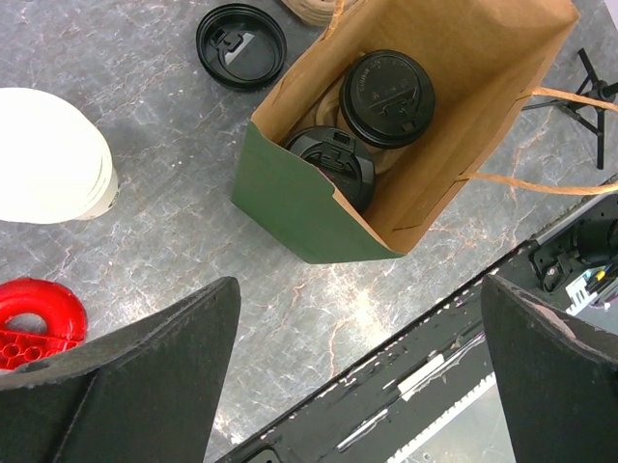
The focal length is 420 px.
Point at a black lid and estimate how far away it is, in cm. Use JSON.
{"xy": [238, 36], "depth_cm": 45.1}
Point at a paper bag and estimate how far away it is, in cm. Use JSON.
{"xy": [484, 43], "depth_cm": 33.9}
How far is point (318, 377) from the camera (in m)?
0.47
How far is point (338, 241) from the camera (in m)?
0.28
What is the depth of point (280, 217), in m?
0.35
